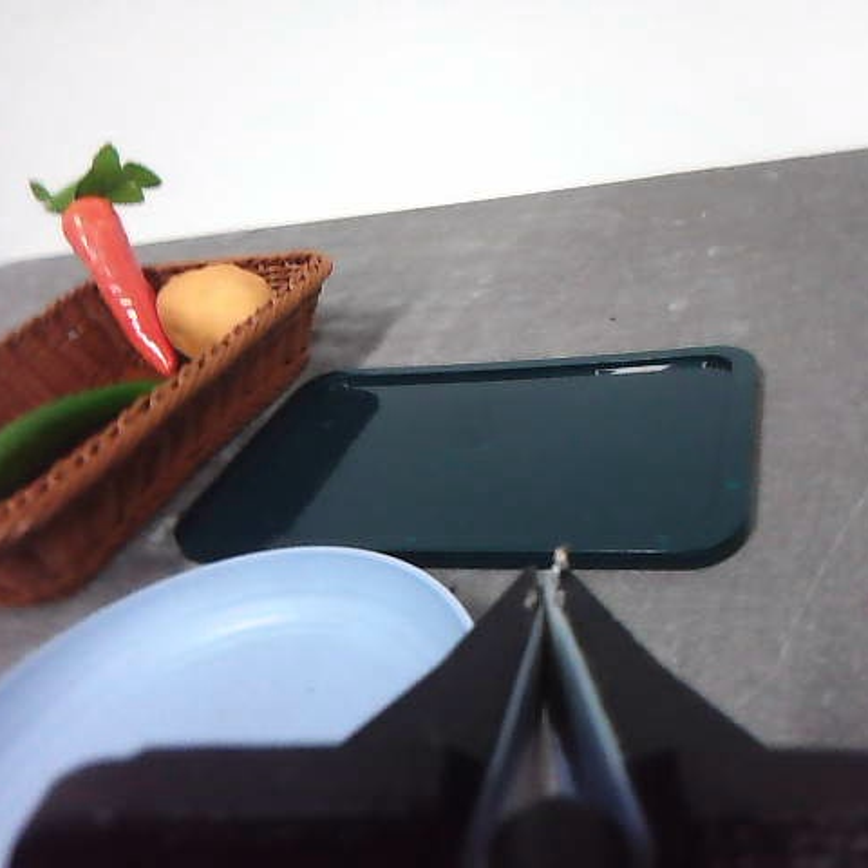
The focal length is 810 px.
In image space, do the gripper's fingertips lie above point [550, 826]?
yes
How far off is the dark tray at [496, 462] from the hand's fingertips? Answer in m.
0.256
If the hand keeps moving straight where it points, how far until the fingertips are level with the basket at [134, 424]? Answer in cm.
22.7
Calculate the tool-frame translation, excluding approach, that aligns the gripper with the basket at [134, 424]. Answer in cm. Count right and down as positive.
-18.3, 5.7
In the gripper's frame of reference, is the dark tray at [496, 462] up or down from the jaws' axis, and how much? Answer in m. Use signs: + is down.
0.082
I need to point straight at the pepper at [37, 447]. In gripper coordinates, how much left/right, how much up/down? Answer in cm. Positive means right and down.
-26.9, 9.3
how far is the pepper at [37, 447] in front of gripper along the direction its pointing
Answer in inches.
11.3
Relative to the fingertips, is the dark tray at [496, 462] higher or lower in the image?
higher
